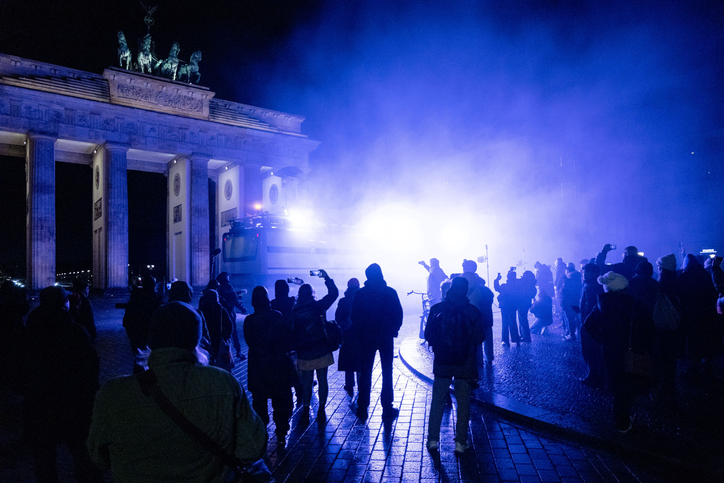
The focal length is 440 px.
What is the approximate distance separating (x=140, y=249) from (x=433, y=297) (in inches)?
1347

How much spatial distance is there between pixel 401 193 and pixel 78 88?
2100cm

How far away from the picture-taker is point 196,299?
22.2 metres

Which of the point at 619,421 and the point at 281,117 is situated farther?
the point at 281,117

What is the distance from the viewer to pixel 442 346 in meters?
4.11

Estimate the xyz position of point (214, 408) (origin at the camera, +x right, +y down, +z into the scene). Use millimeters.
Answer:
(-548, 622, 1634)

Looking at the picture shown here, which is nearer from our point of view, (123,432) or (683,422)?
(123,432)

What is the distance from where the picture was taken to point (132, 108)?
27.4 meters

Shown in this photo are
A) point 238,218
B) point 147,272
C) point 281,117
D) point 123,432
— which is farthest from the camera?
point 281,117

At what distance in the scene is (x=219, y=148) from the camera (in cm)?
3097

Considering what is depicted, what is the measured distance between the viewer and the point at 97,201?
29.5 metres

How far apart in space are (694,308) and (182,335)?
6658 mm

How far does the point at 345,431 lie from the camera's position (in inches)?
188

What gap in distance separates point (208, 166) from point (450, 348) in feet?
107

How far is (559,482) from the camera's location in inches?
138

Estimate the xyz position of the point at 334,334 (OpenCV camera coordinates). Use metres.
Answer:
(-0.33, 1.12, 5.30)

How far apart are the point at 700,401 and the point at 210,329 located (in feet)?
19.6

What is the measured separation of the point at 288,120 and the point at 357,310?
1237 inches

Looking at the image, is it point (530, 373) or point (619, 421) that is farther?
point (530, 373)

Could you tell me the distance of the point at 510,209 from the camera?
29.3 metres

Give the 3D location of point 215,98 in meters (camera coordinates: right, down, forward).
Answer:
(-10.82, -10.58, 32.47)

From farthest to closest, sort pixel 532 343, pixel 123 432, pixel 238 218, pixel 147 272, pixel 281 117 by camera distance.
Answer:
pixel 281 117, pixel 238 218, pixel 147 272, pixel 532 343, pixel 123 432

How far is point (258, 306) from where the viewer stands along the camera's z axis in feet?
14.8
